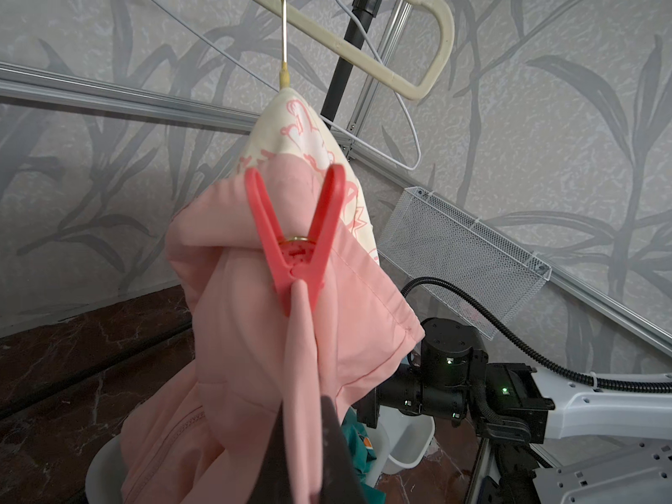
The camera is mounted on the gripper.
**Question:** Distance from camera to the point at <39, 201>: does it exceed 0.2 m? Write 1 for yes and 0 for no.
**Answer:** 1

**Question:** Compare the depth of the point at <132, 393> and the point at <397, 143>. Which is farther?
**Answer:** point at <397, 143>

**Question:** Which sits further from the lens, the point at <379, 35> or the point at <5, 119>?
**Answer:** point at <379, 35>

